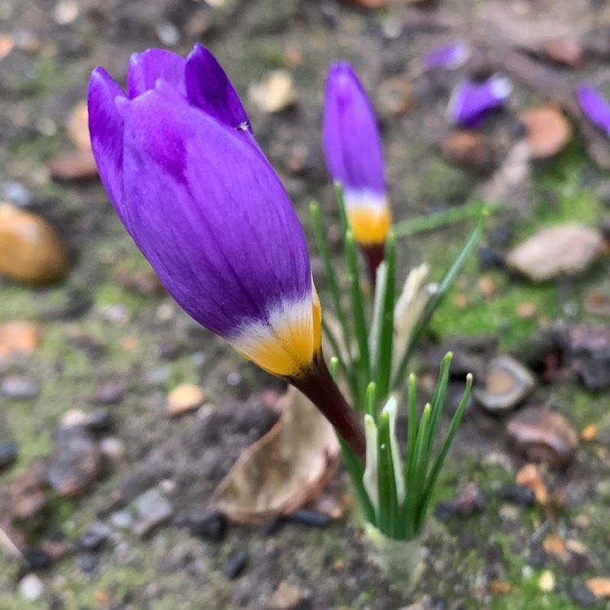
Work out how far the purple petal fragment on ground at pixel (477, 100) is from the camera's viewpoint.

I'd say 11.0 inches.

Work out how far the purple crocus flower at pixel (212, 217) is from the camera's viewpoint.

I'd say 5.1 inches.

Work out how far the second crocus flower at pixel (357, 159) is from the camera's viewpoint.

I'd say 7.5 inches.

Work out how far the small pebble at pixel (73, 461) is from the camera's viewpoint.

I'd say 7.9 inches.

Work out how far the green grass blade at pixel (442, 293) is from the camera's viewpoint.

I'd say 7.2 inches.

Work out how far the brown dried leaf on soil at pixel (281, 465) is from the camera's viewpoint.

I'd say 7.7 inches.

